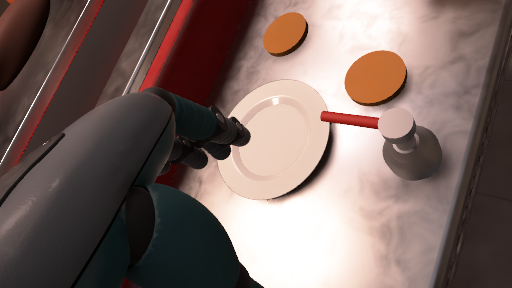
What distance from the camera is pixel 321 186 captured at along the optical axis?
60.9cm

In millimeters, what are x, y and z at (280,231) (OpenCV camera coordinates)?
(44, 156, 620)

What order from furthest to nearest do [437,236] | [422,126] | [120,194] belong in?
[422,126] → [437,236] → [120,194]

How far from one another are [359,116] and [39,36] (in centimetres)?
97.1

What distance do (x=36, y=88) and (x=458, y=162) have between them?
40.40 inches

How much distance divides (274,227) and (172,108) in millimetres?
520

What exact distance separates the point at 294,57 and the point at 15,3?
812 mm

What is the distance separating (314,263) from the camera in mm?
564

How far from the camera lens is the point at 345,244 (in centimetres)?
54.9

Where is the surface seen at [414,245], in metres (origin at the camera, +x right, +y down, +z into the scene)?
(0.227, 0.145, 0.496)

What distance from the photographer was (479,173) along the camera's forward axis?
1041mm

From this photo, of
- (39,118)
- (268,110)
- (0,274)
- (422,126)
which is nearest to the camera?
(0,274)

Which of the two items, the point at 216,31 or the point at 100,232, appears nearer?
the point at 100,232

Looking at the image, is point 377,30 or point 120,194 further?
point 377,30

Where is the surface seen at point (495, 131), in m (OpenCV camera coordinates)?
(0.868, -0.045, 1.257)

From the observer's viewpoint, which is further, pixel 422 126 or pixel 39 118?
pixel 39 118

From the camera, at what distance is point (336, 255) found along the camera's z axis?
55.0 centimetres

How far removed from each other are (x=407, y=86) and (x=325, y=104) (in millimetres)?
142

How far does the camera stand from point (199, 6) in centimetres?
88.1

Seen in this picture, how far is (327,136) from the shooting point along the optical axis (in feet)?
2.03

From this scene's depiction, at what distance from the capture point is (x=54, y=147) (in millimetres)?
98

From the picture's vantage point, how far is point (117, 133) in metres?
0.10

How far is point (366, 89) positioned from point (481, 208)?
874mm
